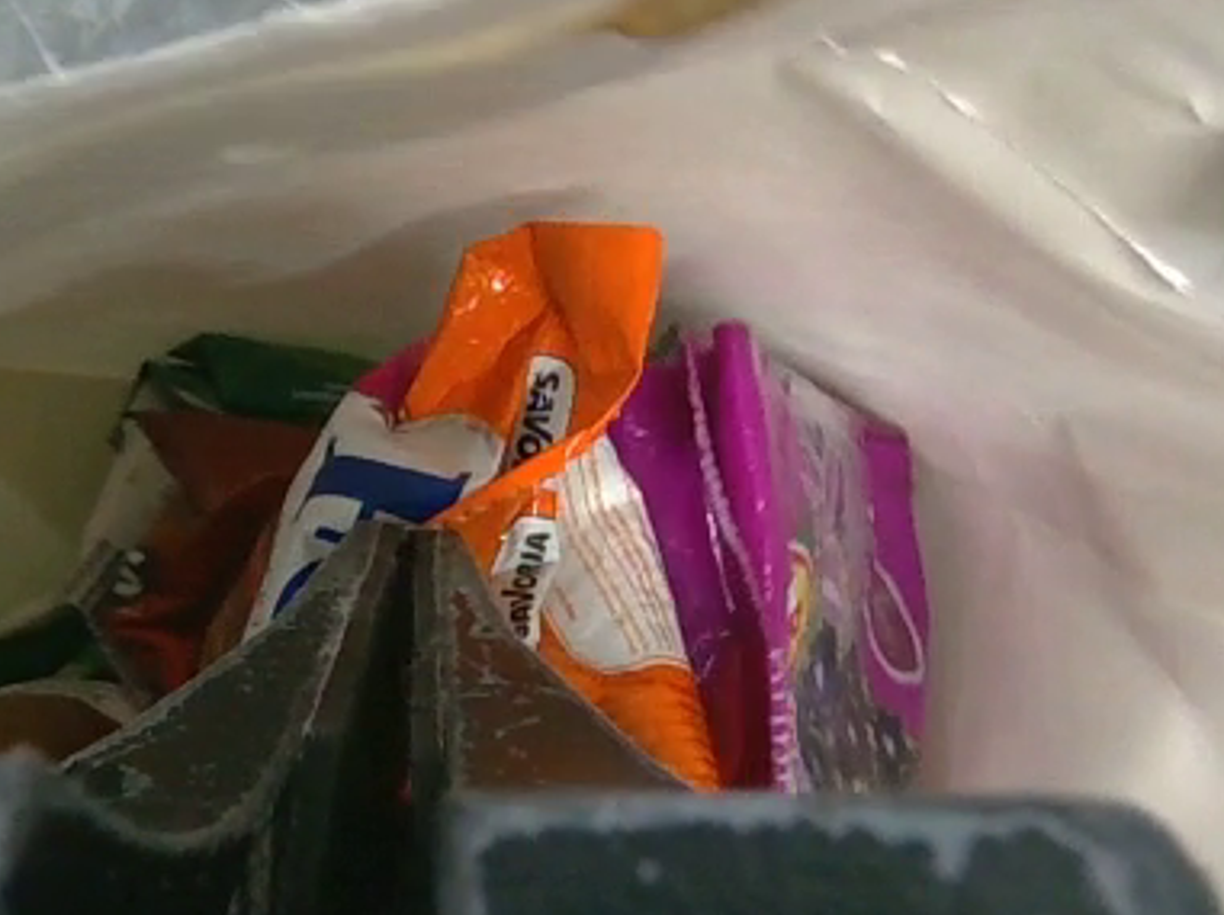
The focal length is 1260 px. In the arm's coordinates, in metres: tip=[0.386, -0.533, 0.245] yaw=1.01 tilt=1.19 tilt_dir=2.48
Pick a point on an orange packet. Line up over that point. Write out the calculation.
Orange packet: at (547, 364)
Going straight down, the gripper lands at: (289, 704)
Error right in the image ~ 0.011 m
Error up in the image ~ 0.026 m
Image right, in the arm's axes = (cos(yaw), sin(yaw)) = (cos(1.01), sin(1.01)) = (0.532, 0.847)
Image up, in the arm's axes = (-sin(yaw), cos(yaw)) = (-0.847, 0.532)
Move = error right * image right + error up * image up = 0.011 * (0.532, 0.847) + 0.026 * (-0.847, 0.532) = (-0.016, 0.023) m
Target = tip + move = (0.386, -0.533) + (-0.016, 0.023) = (0.370, -0.510) m
Distance to move = sqrt((-0.016)**2 + 0.023**2) = 0.028 m
Lined up to begin with (within 0.02 m)? 0.028 >= 0.02, so no
